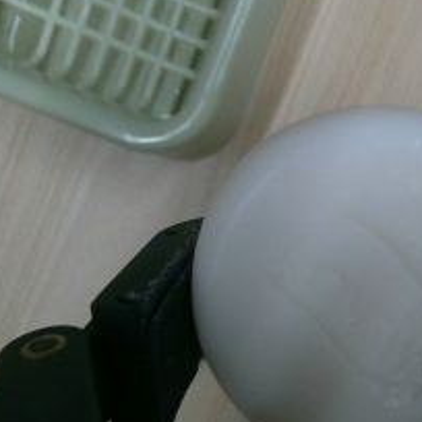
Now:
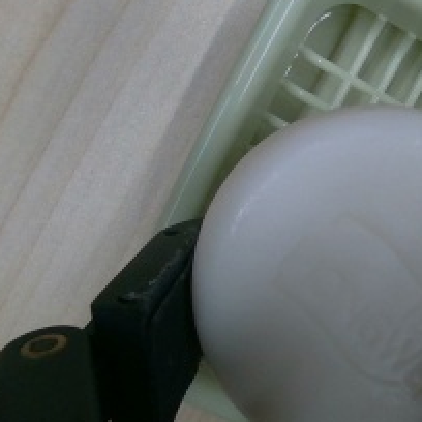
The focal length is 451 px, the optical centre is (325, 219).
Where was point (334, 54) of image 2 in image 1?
out of view
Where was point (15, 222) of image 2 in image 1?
out of view
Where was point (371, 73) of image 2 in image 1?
out of view
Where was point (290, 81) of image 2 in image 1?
out of view
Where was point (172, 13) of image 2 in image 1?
out of view
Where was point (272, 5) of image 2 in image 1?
out of view
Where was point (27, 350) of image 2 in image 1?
on the gripper
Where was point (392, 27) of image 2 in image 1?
out of view
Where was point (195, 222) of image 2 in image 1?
on the gripper
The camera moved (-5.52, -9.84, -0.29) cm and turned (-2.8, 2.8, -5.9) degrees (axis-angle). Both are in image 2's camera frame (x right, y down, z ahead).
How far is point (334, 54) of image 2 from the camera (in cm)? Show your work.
Match in image 1: out of view, so can't triangulate
Depth ≈ 12.5 cm
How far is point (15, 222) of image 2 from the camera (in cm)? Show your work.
Match in image 1: out of view, so can't triangulate
Depth ≈ 14.0 cm
